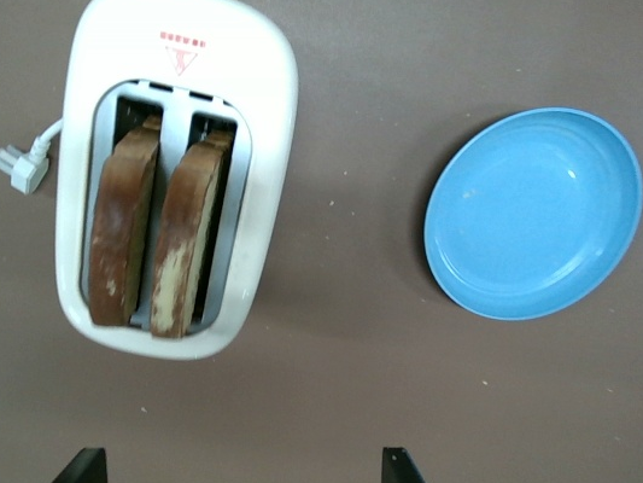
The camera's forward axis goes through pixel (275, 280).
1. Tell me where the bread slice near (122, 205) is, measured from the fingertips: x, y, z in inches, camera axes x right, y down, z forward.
(-2.5, -3.9, 2.3)
